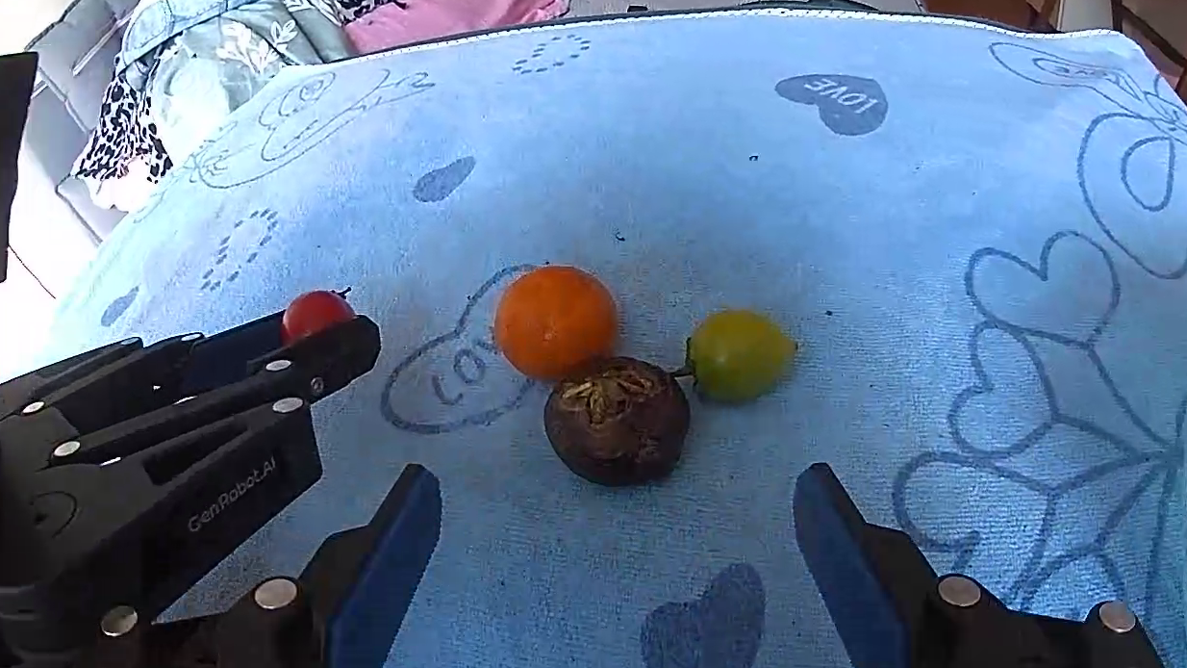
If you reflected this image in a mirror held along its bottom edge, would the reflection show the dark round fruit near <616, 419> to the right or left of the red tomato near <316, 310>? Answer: right
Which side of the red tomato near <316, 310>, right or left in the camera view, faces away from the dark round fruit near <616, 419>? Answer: left
